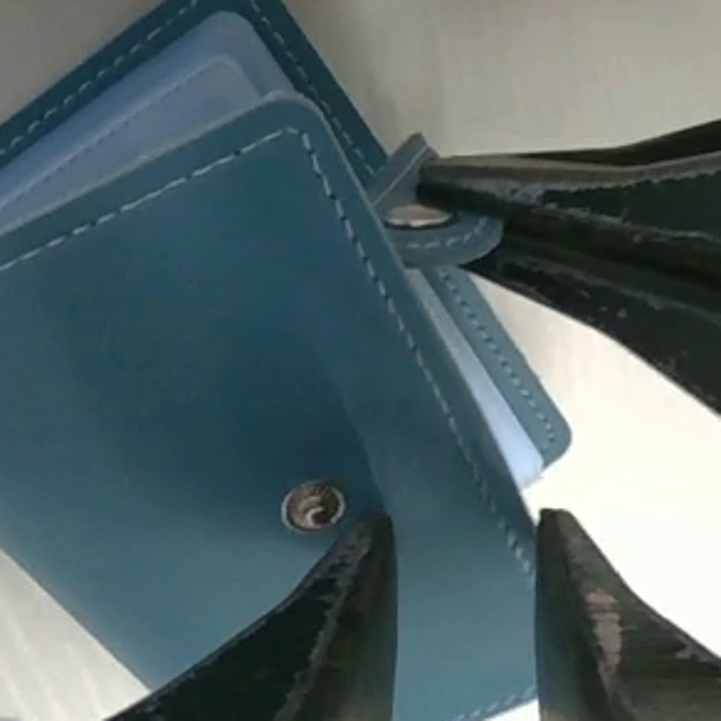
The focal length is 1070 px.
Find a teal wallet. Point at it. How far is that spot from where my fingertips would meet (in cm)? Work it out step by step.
Where the fingertips would meet: at (462, 535), depth ≈ 14.9 cm
Teal wallet: at (186, 366), depth ≈ 12.6 cm
Forward = object depth − fingertip depth = 12.6 − 14.9 = -2.3 cm
Right of the fingertips ≈ -3.2 cm
Down from the fingertips ≈ -2.3 cm
Straight-line distance = √(forward² + right² + down²) = √((-2.3)² + (-3.2)² + (-2.3)²) = 4.6 cm
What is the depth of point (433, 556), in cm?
14.6
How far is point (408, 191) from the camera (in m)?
0.15
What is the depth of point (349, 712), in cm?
10.0
